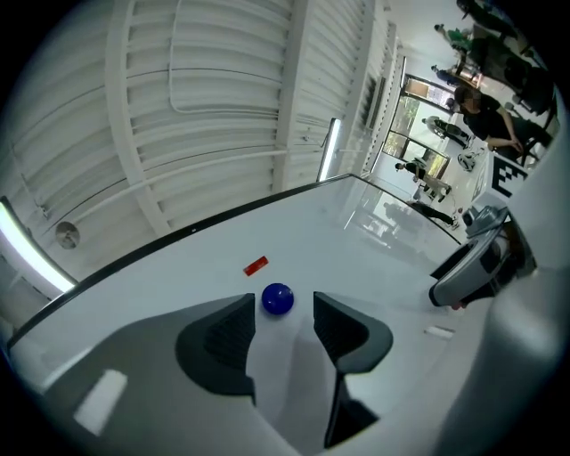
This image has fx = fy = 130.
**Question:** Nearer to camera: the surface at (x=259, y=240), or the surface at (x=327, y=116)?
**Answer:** the surface at (x=259, y=240)

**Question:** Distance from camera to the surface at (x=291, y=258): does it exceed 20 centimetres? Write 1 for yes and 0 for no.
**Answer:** 0

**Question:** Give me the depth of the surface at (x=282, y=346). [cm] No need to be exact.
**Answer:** 8 centimetres

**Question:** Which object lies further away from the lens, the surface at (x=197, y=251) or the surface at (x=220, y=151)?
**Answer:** the surface at (x=220, y=151)

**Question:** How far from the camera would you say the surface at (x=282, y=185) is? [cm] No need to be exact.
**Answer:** 171 centimetres

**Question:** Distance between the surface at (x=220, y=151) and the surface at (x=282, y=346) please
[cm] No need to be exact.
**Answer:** 142 centimetres

